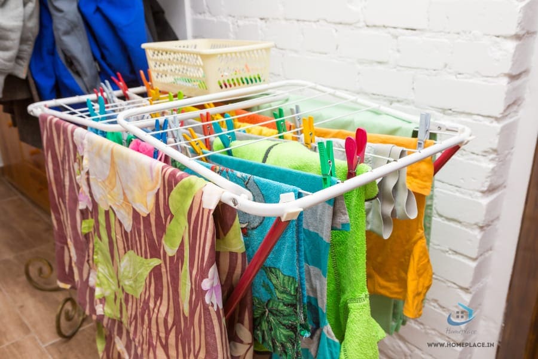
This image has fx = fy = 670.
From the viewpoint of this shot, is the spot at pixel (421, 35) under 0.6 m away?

no

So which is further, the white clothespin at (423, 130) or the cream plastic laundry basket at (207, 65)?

cream plastic laundry basket

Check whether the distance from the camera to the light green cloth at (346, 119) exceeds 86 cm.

yes

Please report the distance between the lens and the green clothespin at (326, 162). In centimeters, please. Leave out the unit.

108.0

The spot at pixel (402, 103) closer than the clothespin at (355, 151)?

no

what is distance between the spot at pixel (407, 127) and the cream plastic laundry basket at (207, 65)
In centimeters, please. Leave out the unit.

48.7

